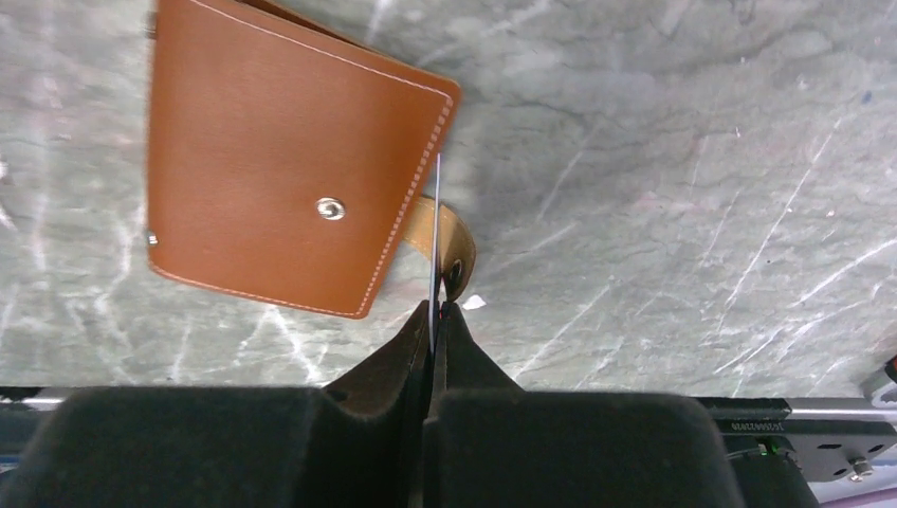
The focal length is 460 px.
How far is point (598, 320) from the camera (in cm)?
21.3
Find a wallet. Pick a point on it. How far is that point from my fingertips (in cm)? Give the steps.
Where the fingertips would meet: pixel (439, 309), depth ≈ 14.9 cm
Wallet: pixel (300, 124), depth ≈ 13.3 cm
Forward = object depth - fingertip depth = 13.3 - 14.9 = -1.6 cm
Right of the fingertips ≈ -4.0 cm
Down from the fingertips ≈ -5.6 cm
Straight-line distance = √(forward² + right² + down²) = √((-1.6)² + (-4.0)² + (-5.6)²) = 7.1 cm
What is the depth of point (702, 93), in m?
0.143
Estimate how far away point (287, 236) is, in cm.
15.8
